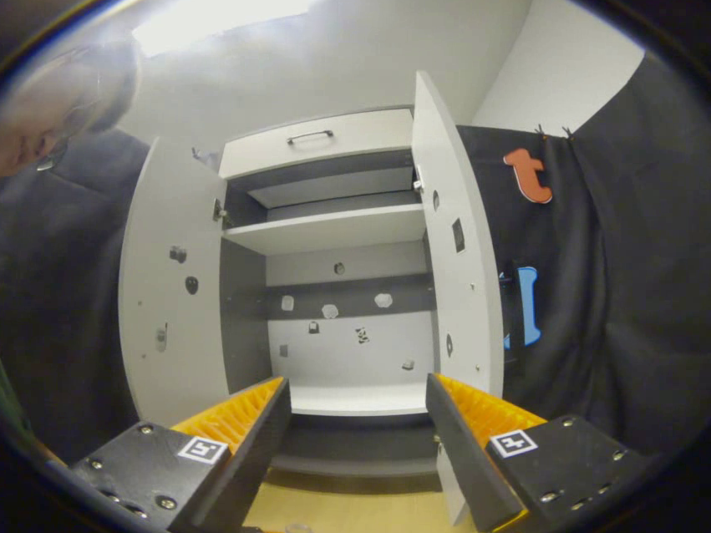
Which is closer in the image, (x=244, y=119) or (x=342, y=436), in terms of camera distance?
(x=342, y=436)

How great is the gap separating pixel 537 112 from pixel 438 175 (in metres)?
1.692

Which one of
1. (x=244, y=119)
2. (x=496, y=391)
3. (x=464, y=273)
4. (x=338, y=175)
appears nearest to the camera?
(x=496, y=391)

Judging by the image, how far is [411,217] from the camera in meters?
0.572

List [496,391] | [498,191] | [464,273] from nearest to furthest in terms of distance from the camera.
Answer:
[496,391], [464,273], [498,191]

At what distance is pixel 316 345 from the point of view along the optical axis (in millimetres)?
786

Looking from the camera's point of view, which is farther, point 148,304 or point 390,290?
point 390,290

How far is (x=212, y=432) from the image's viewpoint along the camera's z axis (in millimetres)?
78

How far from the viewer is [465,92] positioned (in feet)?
6.133

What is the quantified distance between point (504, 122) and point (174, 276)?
239.1 centimetres

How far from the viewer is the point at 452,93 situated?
1.913m

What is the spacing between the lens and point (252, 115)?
2005 mm

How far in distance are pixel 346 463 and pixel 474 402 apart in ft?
2.219

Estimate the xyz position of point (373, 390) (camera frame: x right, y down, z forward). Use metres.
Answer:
(0.049, 0.386, 0.660)

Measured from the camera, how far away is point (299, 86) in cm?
174.8

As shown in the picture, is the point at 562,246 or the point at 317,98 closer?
the point at 562,246

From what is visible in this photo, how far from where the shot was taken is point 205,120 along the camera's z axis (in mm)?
1900

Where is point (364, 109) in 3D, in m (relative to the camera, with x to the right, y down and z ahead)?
(0.025, -0.467, 0.590)

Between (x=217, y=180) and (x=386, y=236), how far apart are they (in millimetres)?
469

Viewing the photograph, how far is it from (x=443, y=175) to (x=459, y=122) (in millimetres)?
2773

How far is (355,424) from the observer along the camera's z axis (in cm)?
76.6

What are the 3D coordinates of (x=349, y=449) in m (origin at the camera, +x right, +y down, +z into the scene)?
(-0.015, 0.605, 0.606)

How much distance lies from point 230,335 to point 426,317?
0.550m
